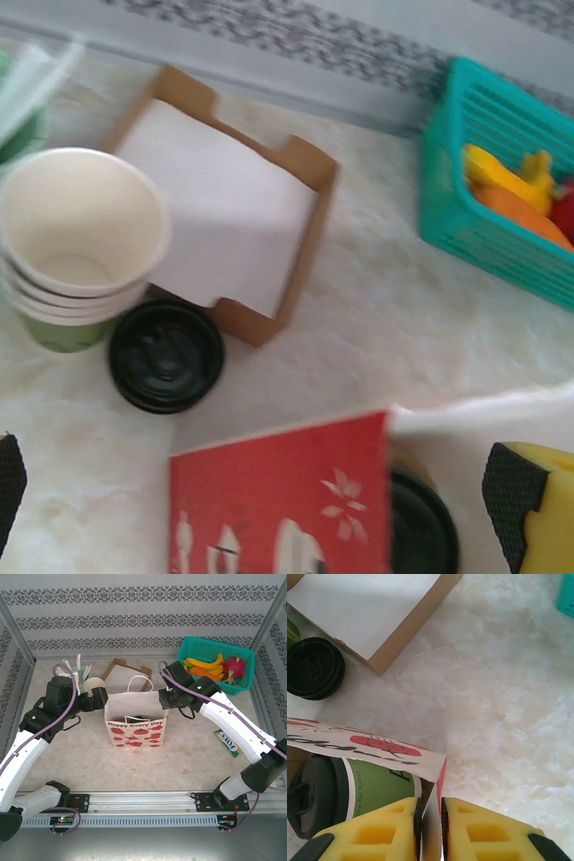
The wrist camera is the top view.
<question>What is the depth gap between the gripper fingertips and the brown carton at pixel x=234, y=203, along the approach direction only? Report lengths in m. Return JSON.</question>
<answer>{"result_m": 0.396}</answer>
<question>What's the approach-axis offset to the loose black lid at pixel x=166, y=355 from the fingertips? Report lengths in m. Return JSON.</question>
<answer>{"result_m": 0.245}</answer>
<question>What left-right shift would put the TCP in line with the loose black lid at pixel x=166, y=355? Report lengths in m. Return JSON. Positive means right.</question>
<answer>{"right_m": -0.069}</answer>
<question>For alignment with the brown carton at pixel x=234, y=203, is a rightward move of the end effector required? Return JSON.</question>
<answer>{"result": false}</answer>
